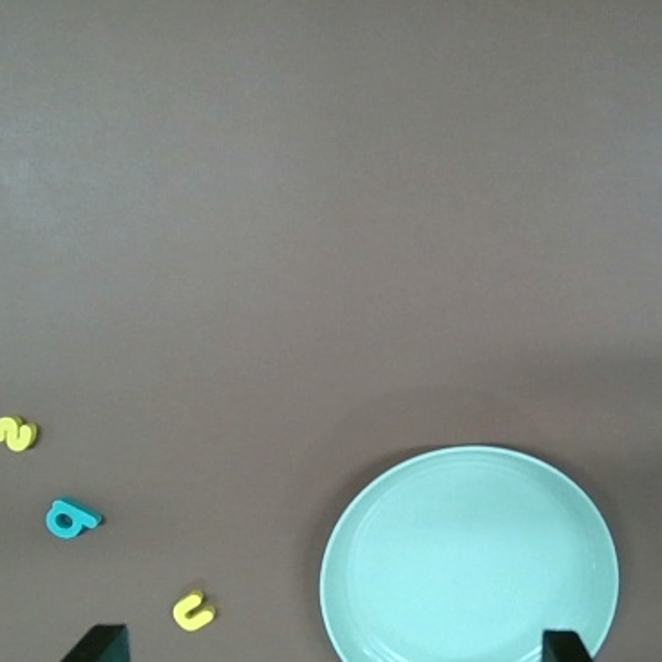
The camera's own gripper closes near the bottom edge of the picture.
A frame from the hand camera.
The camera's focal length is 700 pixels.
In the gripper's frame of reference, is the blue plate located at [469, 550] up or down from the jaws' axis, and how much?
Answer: Down by 8.6 cm
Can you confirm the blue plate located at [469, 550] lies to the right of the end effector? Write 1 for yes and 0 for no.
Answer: 1
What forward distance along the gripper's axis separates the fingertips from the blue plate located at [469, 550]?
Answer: Around 30.6 cm
